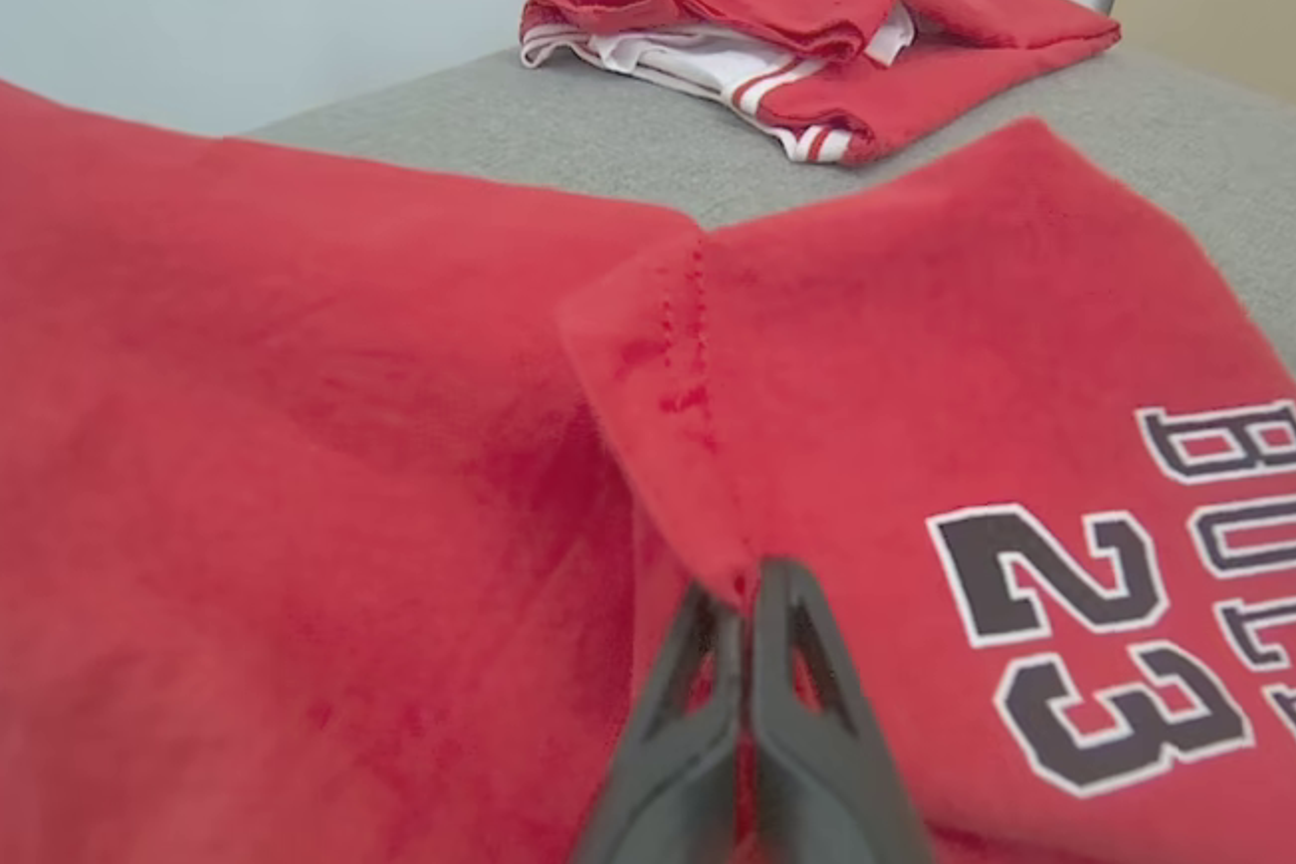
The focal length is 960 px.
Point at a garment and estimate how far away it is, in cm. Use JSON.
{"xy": [835, 30], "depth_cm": 32.0}
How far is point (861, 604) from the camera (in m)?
0.114
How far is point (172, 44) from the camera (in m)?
0.419
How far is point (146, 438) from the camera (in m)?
0.131
